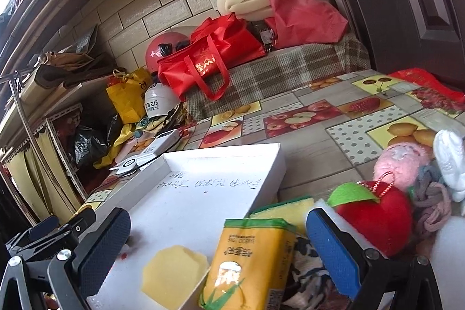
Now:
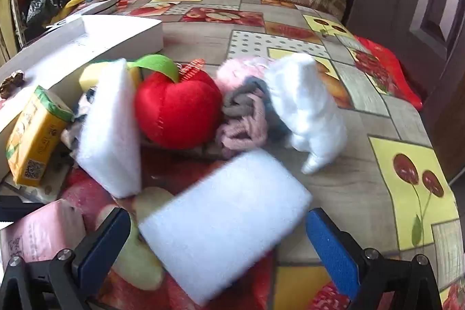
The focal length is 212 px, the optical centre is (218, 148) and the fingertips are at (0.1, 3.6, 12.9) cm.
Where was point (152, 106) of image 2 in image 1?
[379, 229]
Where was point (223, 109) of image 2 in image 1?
[418, 204]
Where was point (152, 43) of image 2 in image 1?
[278, 170]
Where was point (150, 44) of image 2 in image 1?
[277, 171]
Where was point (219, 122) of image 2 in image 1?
[413, 216]
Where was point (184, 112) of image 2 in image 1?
[402, 221]
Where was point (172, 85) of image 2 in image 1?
[381, 205]
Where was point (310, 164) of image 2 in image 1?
out of view
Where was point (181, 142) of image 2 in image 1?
[403, 245]
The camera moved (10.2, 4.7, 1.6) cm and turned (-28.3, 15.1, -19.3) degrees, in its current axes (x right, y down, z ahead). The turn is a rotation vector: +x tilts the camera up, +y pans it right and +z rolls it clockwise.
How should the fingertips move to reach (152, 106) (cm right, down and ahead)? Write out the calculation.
Match in image 1: (379, 229)
Lens distortion: too large to triangulate
Depth by eye ≈ 12.4 cm
Right of the camera ≈ -4.1 cm
Down from the camera ≈ -2.6 cm
From the fingertips = (right, down, depth) - fingertips = (-4.1, -2.6, 12.4) - (0.1, 3.6, 12.9) = (-4.2, -6.2, -0.5) cm
Between the fingers? no
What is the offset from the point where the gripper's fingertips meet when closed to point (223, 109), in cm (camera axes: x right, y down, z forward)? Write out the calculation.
Match in image 1: (418, 204)
Lens distortion: too large to triangulate
Depth by eye ≈ 13.8 cm
Right of the camera = (x - centre x) * depth / focal length = (223 - 218) * 13.8 / 212 = 0.3 cm
Down from the camera = (y - centre y) * depth / focal length = (109 - 148) * 13.8 / 212 = -2.5 cm
From the fingertips = (right, down, depth) - fingertips = (0.3, -2.5, 13.8) - (0.1, 3.6, 12.9) = (0.2, -6.1, 0.9) cm
Between the fingers? no
